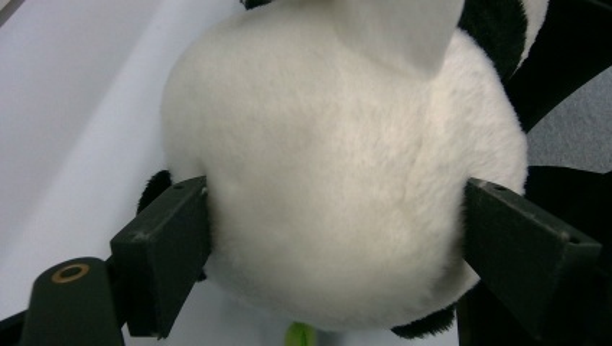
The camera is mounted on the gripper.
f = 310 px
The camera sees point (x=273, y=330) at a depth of 15.2 cm.
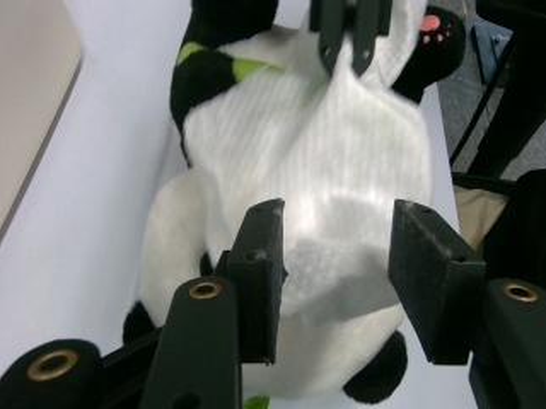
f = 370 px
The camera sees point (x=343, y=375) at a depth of 15.8 cm.
